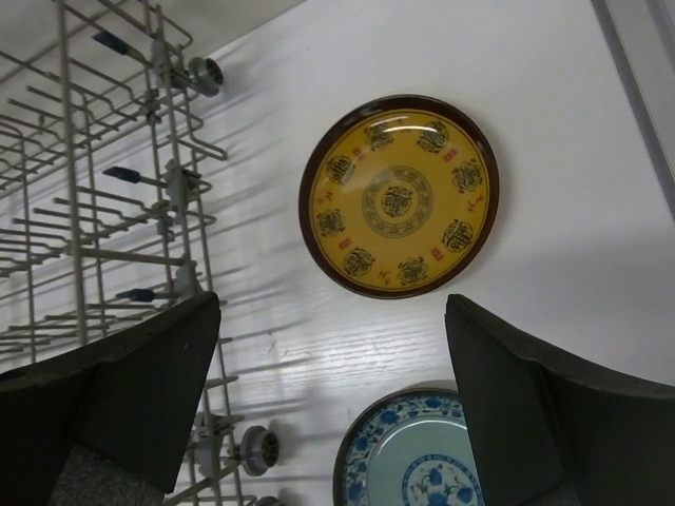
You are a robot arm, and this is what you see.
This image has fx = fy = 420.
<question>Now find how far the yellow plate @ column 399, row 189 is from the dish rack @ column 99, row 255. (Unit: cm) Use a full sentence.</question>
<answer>A string stretched from the dish rack @ column 99, row 255 to the yellow plate @ column 399, row 189 would measure 20.3cm.</answer>
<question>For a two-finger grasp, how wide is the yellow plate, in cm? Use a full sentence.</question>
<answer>The physical width of the yellow plate comes out to 14.9cm.</answer>
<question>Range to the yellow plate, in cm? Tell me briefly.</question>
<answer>The yellow plate sits 31.2cm from the camera.</answer>
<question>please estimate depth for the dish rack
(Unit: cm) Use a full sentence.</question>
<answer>The camera sees the dish rack at a depth of 23.6cm.</answer>
